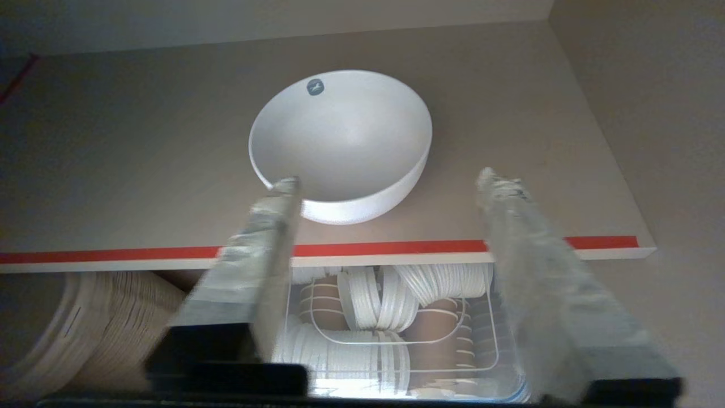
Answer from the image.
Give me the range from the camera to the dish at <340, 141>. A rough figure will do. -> 30 centimetres
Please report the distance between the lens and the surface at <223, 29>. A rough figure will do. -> 41 centimetres
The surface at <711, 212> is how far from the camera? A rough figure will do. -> 18 centimetres
